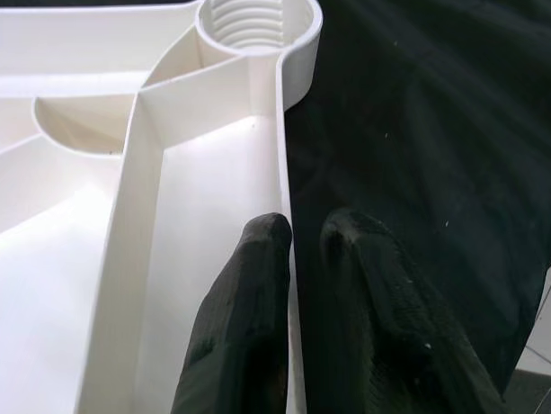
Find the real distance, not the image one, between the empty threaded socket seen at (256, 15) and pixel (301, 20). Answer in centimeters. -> roughly 2.1 centimeters
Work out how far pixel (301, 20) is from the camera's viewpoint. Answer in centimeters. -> roughly 16.9 centimeters
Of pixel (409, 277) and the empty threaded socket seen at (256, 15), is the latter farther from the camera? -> yes
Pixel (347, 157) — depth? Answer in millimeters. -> roughly 158 millimeters
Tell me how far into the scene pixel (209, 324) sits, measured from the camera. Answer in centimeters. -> roughly 6.4 centimeters
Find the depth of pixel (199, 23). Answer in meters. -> roughly 0.169 meters
